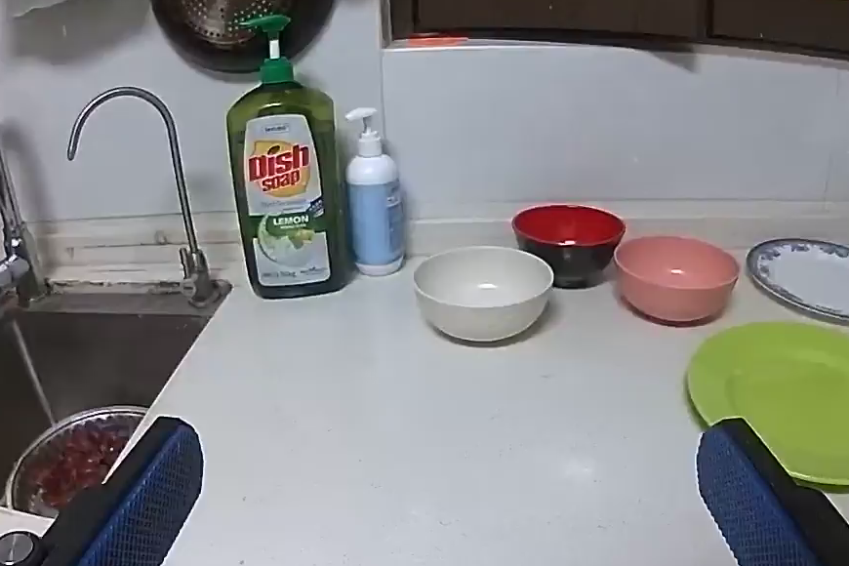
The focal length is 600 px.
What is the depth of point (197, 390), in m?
0.466
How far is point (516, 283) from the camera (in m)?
0.581
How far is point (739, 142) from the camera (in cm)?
67.4
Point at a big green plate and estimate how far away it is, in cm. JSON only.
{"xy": [838, 409], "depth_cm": 39.6}
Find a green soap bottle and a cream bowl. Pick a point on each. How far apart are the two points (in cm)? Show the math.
Green soap bottle: at (280, 123), depth ≈ 54.9 cm
Cream bowl: at (481, 277), depth ≈ 59.4 cm
Gap across the image ≈ 24.3 cm
Depth gap = 59.4 − 54.9 = 4.5 cm
Straight-line distance = √(gap across the image² + depth gap²) = √(24.3² + 4.5²) = 24.7 cm
